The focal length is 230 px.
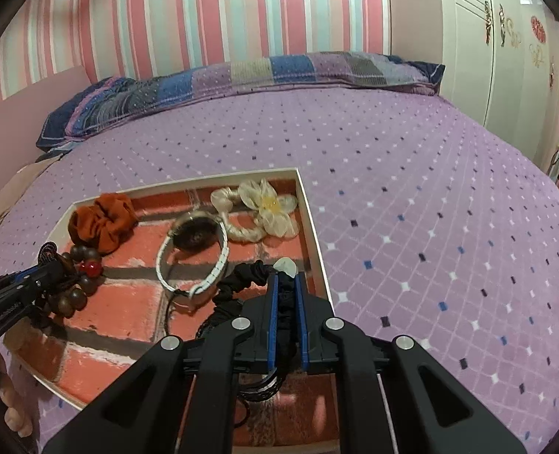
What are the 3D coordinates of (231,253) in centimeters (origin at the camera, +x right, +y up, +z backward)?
(-4.2, -2.3, -19.6)

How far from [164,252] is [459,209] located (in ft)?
1.020

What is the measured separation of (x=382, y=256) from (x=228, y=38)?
1.547 m

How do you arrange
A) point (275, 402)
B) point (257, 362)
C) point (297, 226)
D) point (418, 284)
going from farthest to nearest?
point (297, 226) → point (418, 284) → point (275, 402) → point (257, 362)

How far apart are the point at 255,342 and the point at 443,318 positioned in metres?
0.145

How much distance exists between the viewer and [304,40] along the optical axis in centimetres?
107.1

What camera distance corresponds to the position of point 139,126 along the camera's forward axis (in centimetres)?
63.3

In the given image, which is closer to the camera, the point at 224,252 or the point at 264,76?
the point at 224,252

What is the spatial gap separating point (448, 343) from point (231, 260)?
18.6 cm

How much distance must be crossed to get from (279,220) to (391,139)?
29.3cm

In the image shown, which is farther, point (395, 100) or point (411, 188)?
point (395, 100)

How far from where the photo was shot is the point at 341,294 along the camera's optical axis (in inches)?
6.26

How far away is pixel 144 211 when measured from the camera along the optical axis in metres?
0.250

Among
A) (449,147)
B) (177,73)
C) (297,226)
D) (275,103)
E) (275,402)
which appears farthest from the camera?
(177,73)

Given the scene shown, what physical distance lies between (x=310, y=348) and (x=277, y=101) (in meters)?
0.670

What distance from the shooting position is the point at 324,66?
0.735 m

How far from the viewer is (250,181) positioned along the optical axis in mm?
216

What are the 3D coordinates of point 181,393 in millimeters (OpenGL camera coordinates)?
(-32, -53, -54)

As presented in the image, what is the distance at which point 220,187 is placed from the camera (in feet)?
0.791

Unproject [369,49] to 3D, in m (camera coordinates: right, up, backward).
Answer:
(0.590, 1.174, -1.081)

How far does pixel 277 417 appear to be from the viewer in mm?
98

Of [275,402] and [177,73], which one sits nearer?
[275,402]

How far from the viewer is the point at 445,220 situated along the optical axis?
0.654ft
